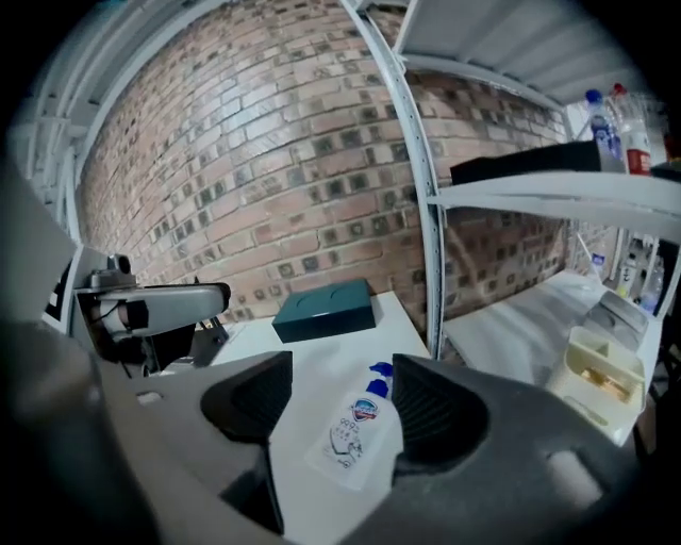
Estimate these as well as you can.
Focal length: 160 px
Checking the surface at (287, 147) against the surface at (286, 383), the one with less depth is the surface at (286, 383).
Out of the surface at (393, 219) and the surface at (330, 416), closest to the camera is the surface at (330, 416).
The distance from the camera to the surface at (405, 145) is 0.343 metres.
Looking through the camera, the surface at (470, 342) is about 0.367 metres away.
From the viewpoint of this photo, the surface at (206, 358) is 0.335 metres away.
The actual distance between the surface at (330, 416) and the surface at (405, 145) is close to 0.599 metres.
